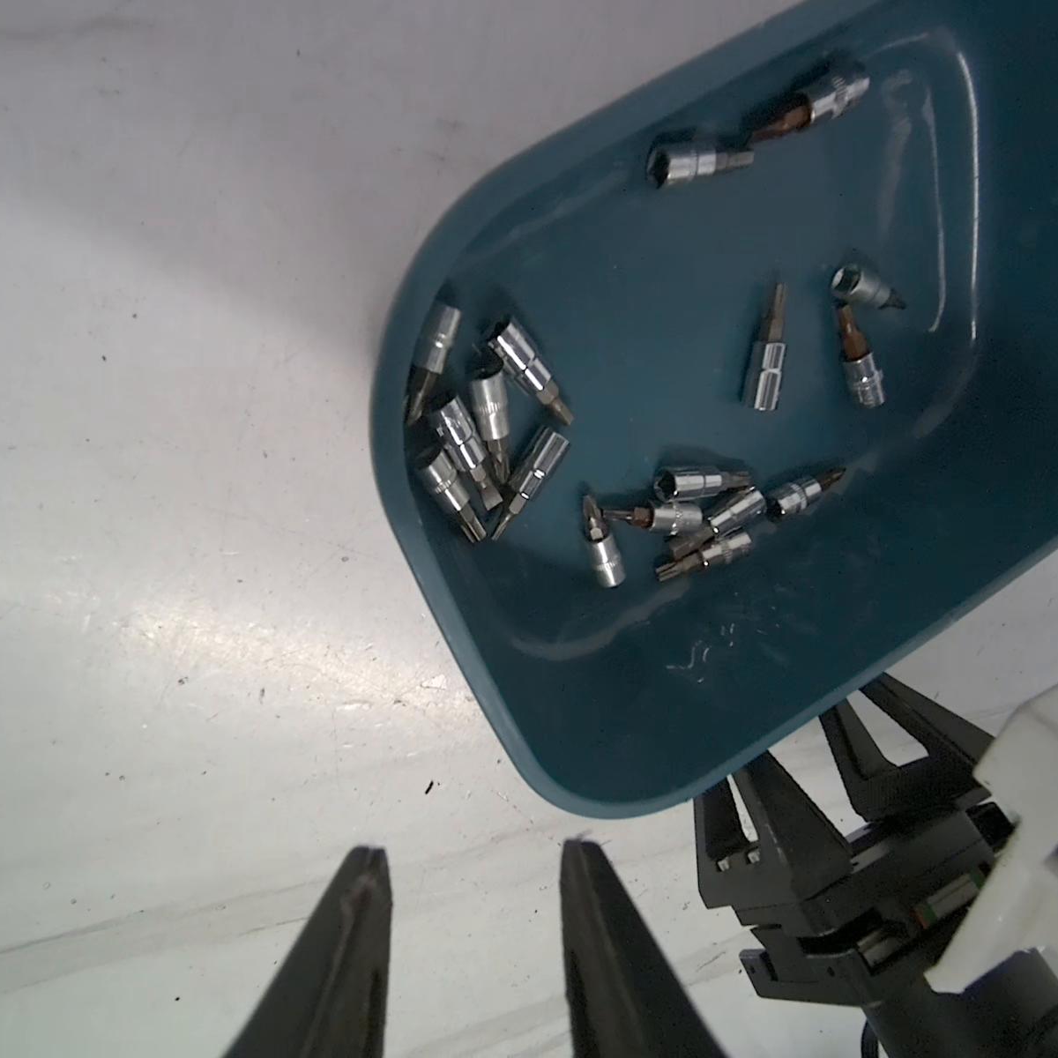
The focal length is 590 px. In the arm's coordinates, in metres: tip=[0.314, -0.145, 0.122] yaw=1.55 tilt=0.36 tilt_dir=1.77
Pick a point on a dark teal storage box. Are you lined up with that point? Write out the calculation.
Dark teal storage box: pixel (1025, 174)
Spot straight below the gripper: (323, 570)
Error right in the picture ≈ 0.233 m
Error up in the picture ≈ 0.109 m
Picture right, in the arm's axes = (cos(yaw), sin(yaw)) = (cos(1.55), sin(1.55)) = (0.021, 1.000)
Picture up, in the arm's axes = (-sin(yaw), cos(yaw)) = (-1.000, 0.021)
Move = error right × picture right + error up × picture up = 0.233 × (0.021, 1.000) + 0.109 × (-1.000, 0.021) = (-0.104, 0.235) m
Goal = tip + move = (0.314, -0.145) + (-0.104, 0.235) = (0.210, 0.090) m
Length of the move = √((-0.104)² + 0.235²) = 0.257 m
Lined up (within 0.02 m)? 0.257 ≥ 0.02, so no
